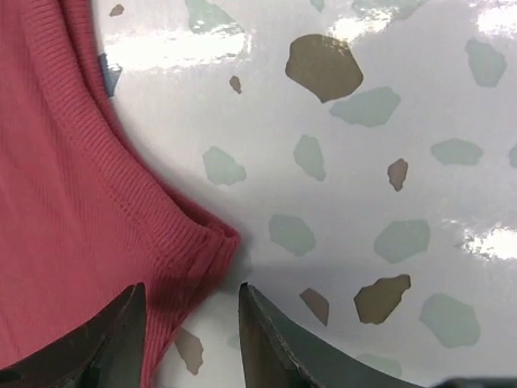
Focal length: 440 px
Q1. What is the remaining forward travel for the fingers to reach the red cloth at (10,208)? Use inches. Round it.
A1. 2 inches.

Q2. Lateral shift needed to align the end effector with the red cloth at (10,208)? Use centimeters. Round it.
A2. Left: 8 centimeters.

